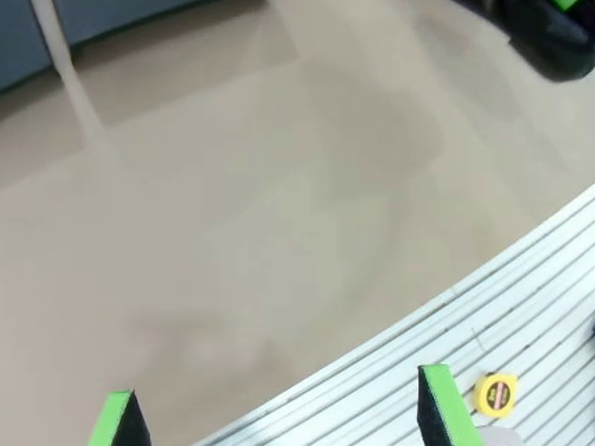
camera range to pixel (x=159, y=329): 0.44 m.
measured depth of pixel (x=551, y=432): 0.65 m.
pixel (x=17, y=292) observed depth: 0.42 m.
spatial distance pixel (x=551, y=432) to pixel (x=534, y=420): 0.04 m.
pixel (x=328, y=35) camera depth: 0.53 m.
